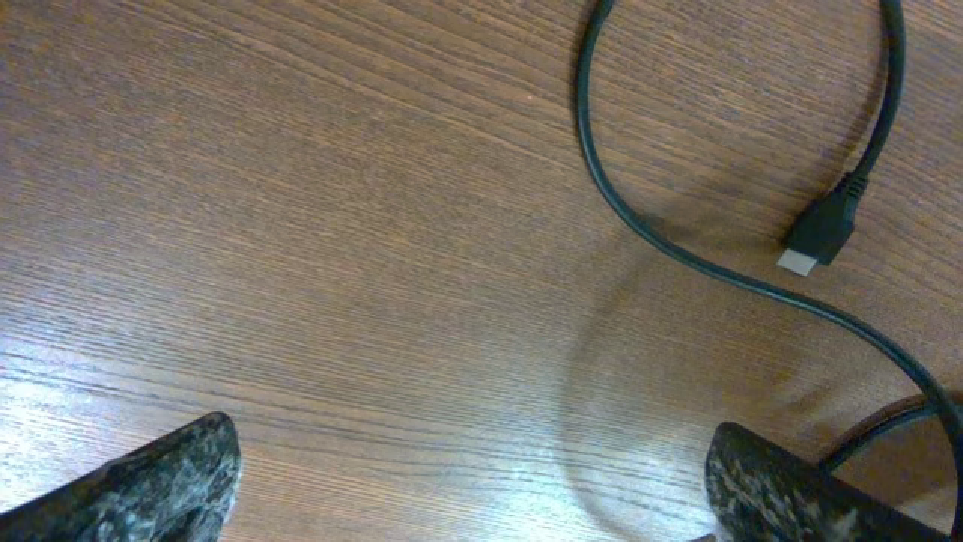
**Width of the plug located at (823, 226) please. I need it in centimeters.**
2.3 cm

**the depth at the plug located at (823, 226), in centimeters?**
22.8 cm

